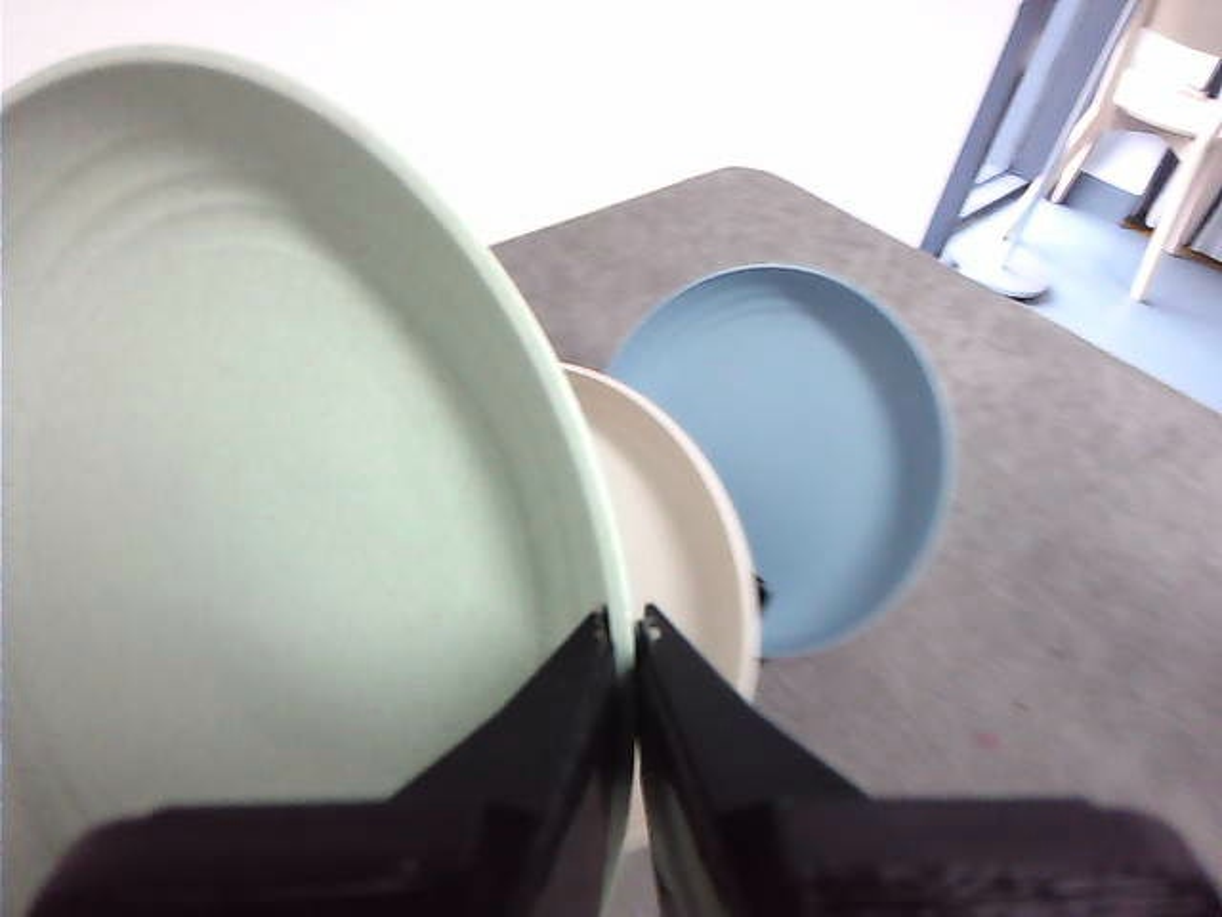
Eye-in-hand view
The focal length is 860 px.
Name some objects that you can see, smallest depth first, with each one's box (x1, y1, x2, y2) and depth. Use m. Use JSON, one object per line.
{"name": "beige plate", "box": [565, 365, 760, 850], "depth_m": 0.332}
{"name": "blue plate", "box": [609, 266, 953, 655], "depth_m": 0.444}

